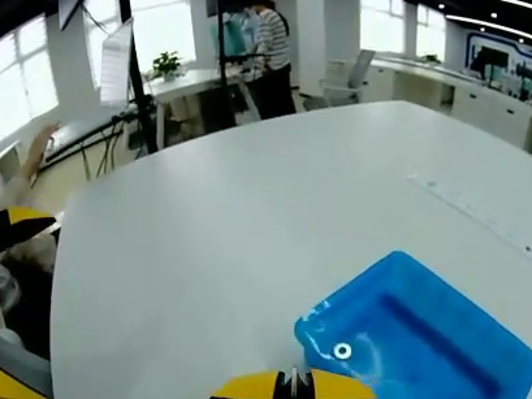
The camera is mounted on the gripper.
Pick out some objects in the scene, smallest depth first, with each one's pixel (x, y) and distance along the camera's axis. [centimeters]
- metal washer: [342, 351], 21.4 cm
- office chair: [334, 94], 196.8 cm
- green potted plant: [167, 65], 221.0 cm
- black monitor: [485, 56], 321.4 cm

